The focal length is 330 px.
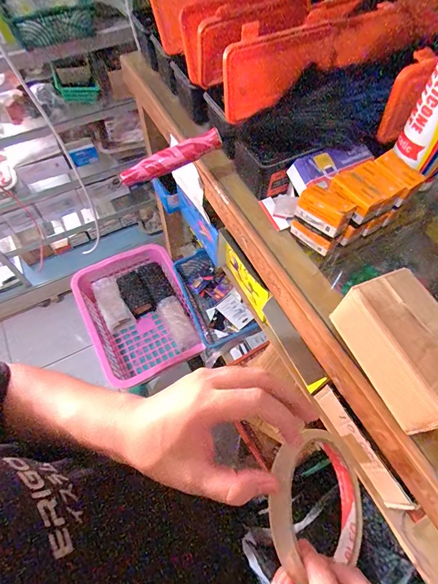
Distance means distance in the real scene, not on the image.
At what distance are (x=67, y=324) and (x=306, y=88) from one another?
160.7cm

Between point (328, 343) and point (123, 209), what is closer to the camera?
point (328, 343)

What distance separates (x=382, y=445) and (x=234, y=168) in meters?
0.36

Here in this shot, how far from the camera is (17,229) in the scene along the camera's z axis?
1.37 m

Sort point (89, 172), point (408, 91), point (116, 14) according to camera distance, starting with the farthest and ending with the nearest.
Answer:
1. point (89, 172)
2. point (116, 14)
3. point (408, 91)

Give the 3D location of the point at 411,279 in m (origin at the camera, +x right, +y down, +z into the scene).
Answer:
(0.171, -0.011, 0.295)

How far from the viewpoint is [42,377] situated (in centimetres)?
30.9

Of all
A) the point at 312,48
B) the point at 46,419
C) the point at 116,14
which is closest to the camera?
the point at 46,419

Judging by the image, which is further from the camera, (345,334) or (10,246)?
(10,246)

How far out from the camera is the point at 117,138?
1249 millimetres

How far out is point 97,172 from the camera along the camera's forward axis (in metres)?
1.32

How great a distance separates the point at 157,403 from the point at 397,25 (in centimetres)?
55.5

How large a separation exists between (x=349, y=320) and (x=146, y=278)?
0.88 meters

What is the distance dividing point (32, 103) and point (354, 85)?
38.68 inches

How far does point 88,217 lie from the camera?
1.47 m

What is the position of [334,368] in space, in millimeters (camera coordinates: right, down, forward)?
(117, 78, 338)

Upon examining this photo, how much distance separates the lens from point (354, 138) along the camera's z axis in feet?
1.44

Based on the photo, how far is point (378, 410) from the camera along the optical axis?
30.9 cm

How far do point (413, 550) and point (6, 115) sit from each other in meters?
1.55

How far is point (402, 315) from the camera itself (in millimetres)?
275

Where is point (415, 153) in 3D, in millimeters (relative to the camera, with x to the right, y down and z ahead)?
(210, -148, 357)

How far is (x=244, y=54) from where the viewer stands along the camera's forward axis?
35.2cm

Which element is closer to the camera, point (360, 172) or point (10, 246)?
point (360, 172)
